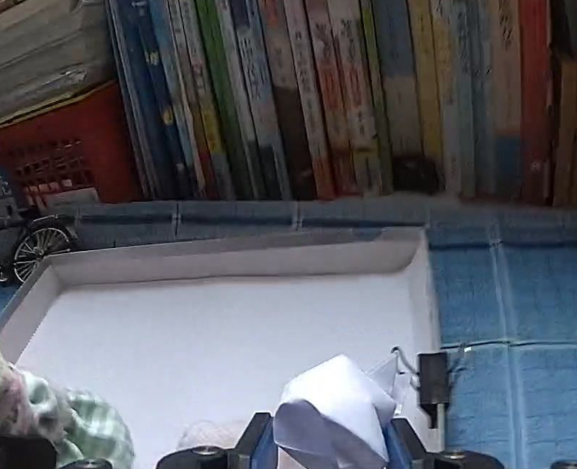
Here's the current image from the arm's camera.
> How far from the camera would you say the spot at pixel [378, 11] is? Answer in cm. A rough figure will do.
40 cm
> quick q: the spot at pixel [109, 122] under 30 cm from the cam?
no
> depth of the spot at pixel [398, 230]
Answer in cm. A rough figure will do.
36 cm
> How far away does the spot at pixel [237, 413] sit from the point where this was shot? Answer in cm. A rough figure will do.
28 cm
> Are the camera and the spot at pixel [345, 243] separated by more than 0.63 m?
no
